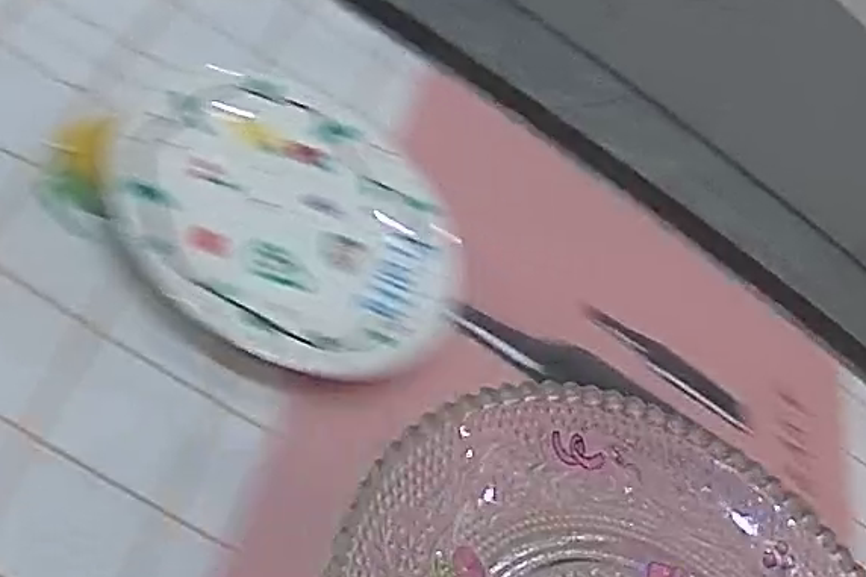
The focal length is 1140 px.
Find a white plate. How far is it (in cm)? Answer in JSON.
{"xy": [261, 206], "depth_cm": 42.3}
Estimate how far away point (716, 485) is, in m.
0.205
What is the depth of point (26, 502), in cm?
31.7
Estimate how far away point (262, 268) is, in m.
0.407
